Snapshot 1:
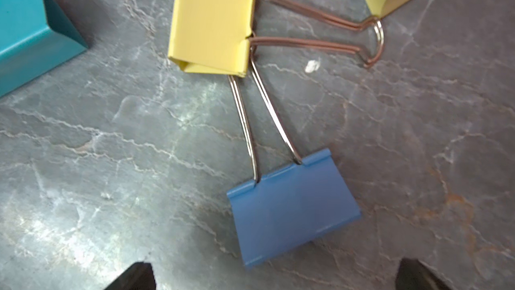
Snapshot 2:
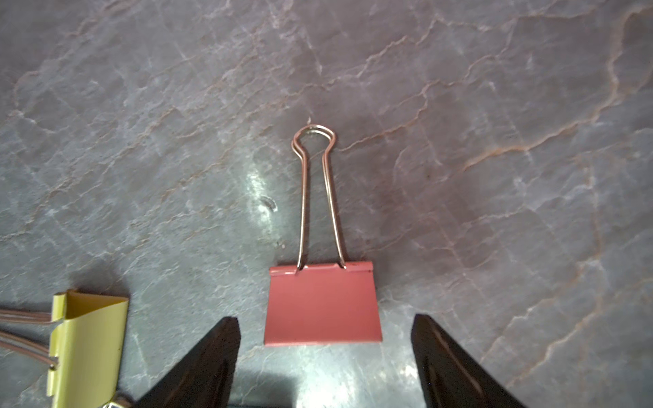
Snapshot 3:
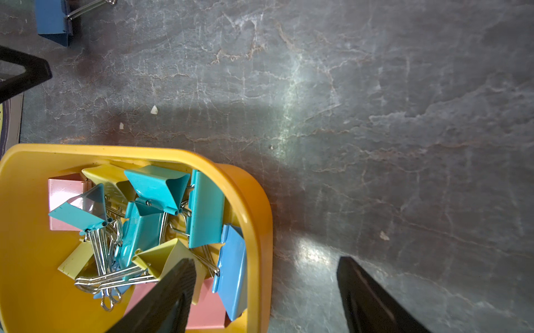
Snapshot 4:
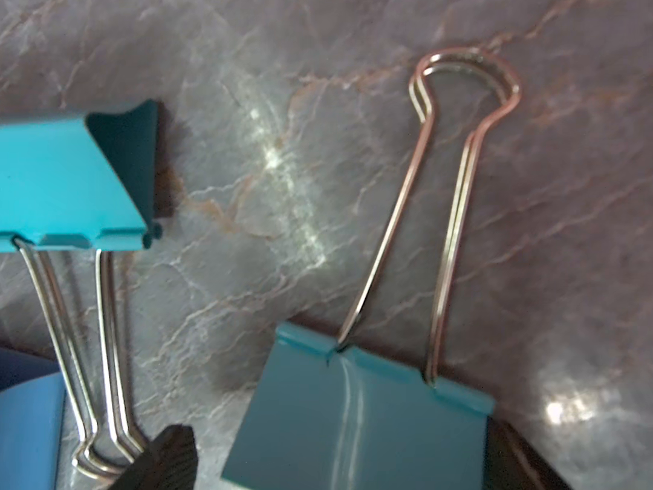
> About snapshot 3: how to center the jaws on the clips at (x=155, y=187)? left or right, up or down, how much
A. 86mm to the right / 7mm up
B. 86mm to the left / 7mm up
B
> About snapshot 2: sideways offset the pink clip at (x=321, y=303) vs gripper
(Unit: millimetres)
1mm to the left
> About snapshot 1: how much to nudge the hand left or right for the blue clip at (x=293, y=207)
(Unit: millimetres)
9mm to the right
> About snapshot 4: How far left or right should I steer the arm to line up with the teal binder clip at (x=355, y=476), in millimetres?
5mm to the right
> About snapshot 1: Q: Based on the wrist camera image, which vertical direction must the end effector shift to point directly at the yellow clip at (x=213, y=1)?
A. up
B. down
A
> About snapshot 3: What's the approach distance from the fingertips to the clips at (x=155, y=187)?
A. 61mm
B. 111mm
A
